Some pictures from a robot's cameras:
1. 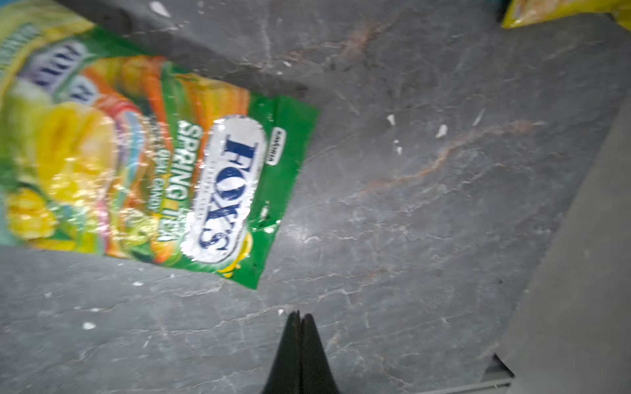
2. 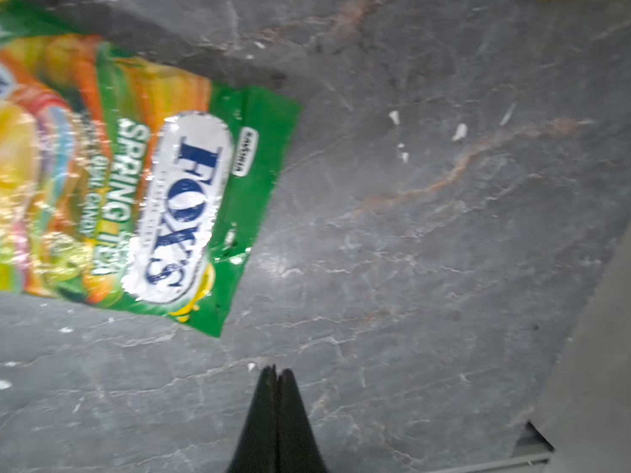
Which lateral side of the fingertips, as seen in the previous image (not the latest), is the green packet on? Left
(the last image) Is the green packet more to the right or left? Left
